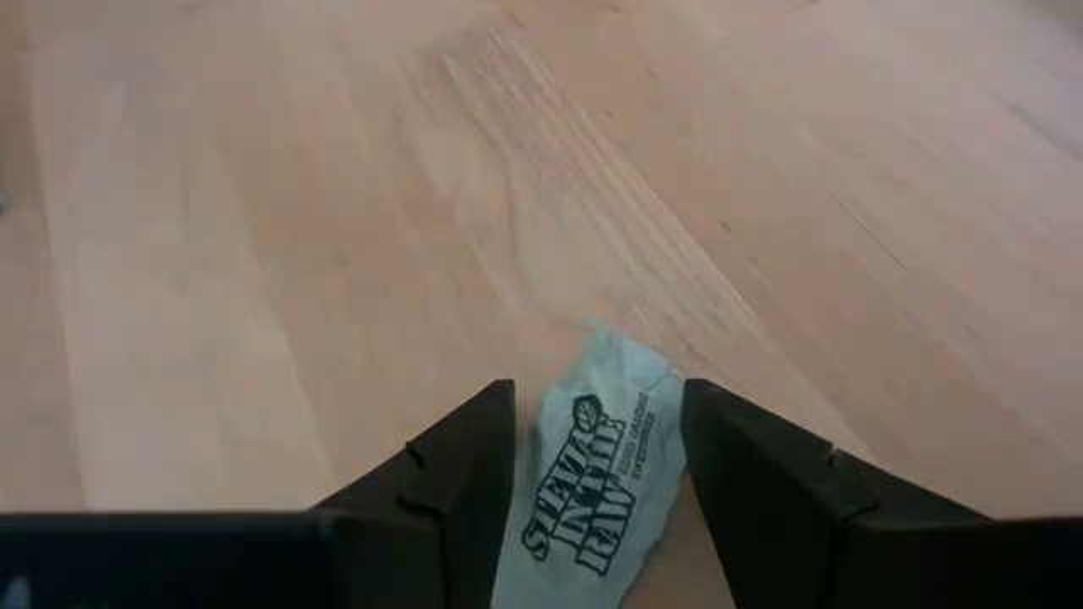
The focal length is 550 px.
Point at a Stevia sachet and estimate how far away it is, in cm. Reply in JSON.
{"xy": [596, 477], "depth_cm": 10.3}
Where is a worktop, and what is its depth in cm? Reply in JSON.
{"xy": [254, 254], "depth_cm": 12.8}
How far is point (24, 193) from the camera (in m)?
0.138
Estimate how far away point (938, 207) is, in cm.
12.5
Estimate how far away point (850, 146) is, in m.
0.134
